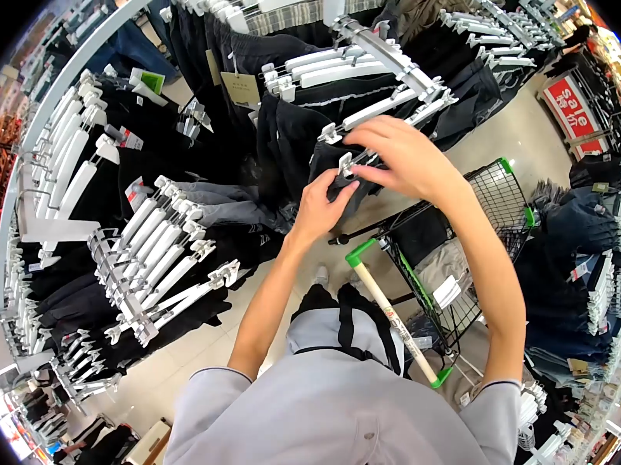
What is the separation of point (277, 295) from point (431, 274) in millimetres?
679

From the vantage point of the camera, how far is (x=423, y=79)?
0.249 meters

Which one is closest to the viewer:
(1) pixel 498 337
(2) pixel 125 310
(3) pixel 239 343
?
(1) pixel 498 337

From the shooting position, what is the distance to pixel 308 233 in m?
0.410

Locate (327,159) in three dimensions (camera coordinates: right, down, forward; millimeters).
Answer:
(32, -142, 446)

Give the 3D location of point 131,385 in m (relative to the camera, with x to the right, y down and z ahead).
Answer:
(-1.477, 1.196, 1.201)

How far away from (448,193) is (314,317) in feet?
1.470

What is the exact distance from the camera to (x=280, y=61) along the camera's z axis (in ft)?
1.248

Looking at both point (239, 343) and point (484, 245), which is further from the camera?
point (239, 343)

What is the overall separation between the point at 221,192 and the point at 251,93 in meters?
0.247

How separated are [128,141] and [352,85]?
0.463 metres

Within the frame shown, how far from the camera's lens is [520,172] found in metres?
1.559

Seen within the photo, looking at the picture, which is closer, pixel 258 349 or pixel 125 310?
pixel 125 310

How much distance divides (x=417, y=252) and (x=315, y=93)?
753mm

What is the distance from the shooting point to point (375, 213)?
5.323 ft

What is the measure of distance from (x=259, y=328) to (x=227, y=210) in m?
0.236

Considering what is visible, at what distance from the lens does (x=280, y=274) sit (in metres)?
0.405

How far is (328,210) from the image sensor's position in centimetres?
40.1

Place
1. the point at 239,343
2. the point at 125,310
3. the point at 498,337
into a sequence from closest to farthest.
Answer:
the point at 498,337, the point at 125,310, the point at 239,343

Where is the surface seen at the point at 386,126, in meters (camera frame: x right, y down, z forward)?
(0.094, -0.134, 0.265)

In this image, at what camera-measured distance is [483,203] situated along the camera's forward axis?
3.331 ft

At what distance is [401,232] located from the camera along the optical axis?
0.913 metres
